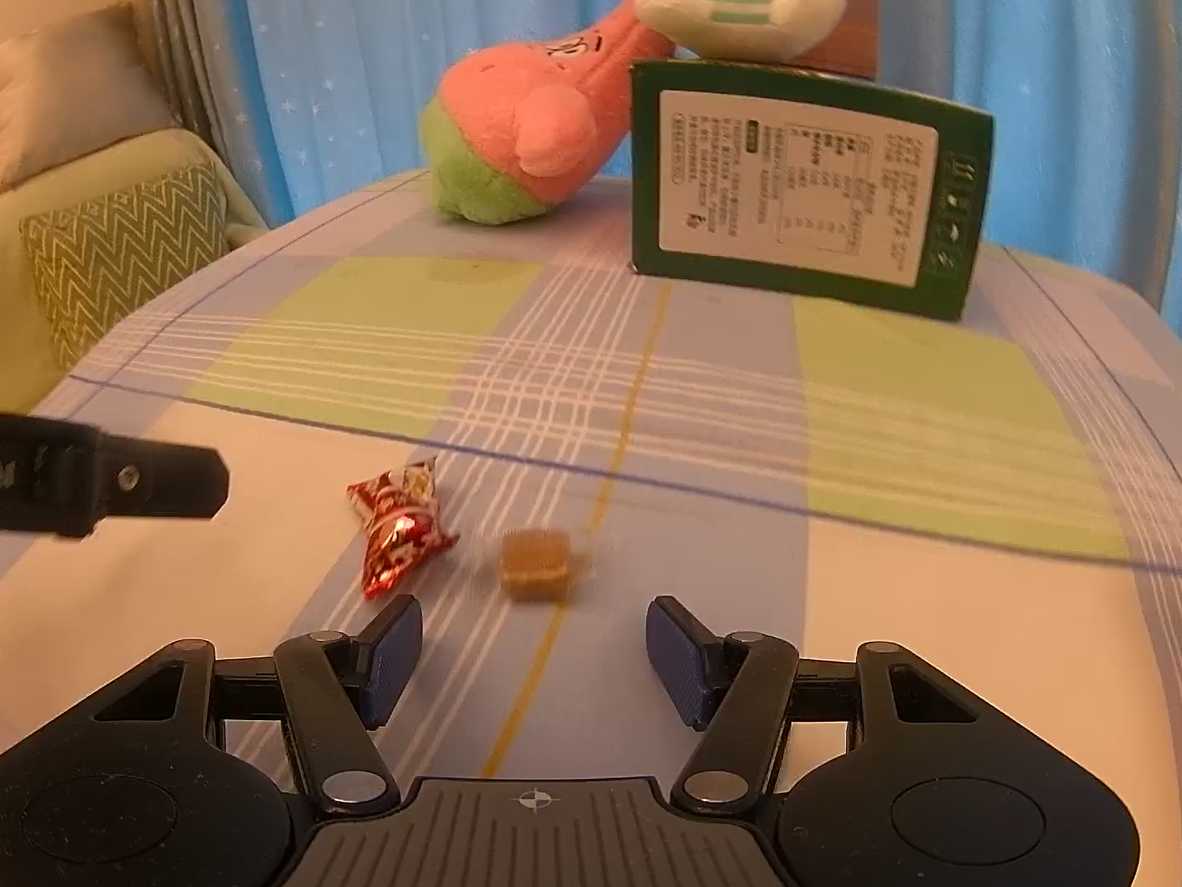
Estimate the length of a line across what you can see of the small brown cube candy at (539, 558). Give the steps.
Actual size ≈ 2.2 cm
Endpoints: (539, 529), (539, 601)
Size in pixels = 601 - 529 = 72 px
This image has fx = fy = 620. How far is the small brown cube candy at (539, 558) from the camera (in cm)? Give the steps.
Distance = focal length · actual size / size in pixels = 620 · 2.2 / 72 = 18.9 cm
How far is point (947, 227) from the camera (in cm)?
26.6
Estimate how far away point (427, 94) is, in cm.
82.5
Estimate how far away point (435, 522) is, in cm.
19.2
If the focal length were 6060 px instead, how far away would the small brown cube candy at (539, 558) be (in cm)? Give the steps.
Distance = focal length · actual size / size in pixels = 6060 · 2.2 / 72 = 185.2 cm
